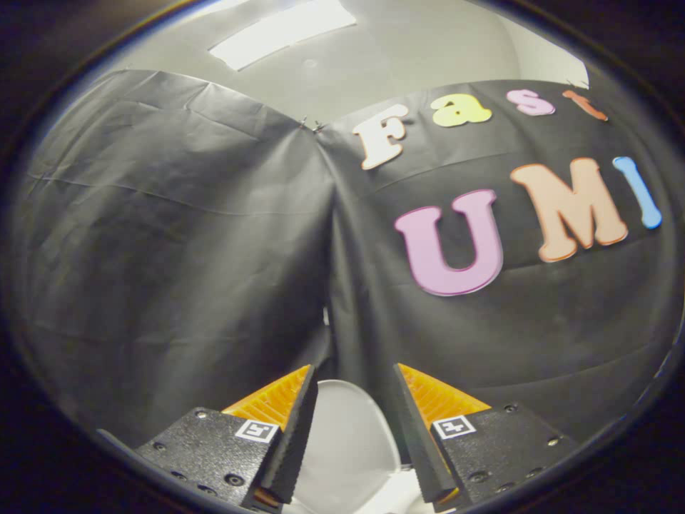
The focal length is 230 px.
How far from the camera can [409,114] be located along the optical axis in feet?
2.473

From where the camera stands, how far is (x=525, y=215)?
1.557 ft

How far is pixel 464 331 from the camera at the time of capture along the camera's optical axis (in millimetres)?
523

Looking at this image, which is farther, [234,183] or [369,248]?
[369,248]

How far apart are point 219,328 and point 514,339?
68.1 cm

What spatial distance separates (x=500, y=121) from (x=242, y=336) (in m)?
1.065

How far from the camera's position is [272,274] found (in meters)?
0.496

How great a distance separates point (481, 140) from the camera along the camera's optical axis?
1.880ft

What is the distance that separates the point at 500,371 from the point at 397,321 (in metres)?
0.359

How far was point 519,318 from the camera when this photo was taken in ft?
1.451

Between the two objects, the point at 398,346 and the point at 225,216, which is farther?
the point at 398,346

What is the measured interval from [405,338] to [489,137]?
0.814 metres

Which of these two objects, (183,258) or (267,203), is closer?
(183,258)

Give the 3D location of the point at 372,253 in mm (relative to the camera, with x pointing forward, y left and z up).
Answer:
(730, -94, 12)

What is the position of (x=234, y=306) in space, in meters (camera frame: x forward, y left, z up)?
(0.392, 0.206, -0.106)

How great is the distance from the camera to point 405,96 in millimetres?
788

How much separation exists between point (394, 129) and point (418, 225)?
0.500 meters

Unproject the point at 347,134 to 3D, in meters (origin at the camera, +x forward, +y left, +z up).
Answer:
(0.927, -0.010, 0.654)

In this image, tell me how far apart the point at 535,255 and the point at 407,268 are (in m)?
0.382

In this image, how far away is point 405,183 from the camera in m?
0.715

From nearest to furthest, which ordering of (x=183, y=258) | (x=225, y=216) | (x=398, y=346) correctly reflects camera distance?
(x=183, y=258), (x=225, y=216), (x=398, y=346)

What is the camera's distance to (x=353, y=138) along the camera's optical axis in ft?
2.941

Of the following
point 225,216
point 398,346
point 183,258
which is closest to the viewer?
point 183,258
